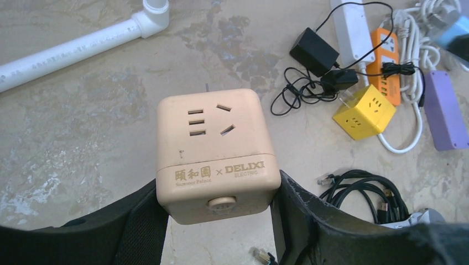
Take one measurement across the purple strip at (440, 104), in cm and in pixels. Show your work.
Real span ≈ 15.7 cm
Edges: (431, 71), (454, 149)
Span in the image = √((454 - 431)² + (149 - 71)²) = 81 px
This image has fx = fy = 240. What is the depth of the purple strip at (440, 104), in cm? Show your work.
Distance from the camera = focal length × real span / span in the image = 240 × 15.7 / 81 = 46.5 cm
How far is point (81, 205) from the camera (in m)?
0.278
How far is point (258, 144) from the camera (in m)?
0.111
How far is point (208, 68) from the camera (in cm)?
36.7
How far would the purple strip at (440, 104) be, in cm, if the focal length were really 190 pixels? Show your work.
Distance from the camera = focal length × real span / span in the image = 190 × 15.7 / 81 = 36.8 cm
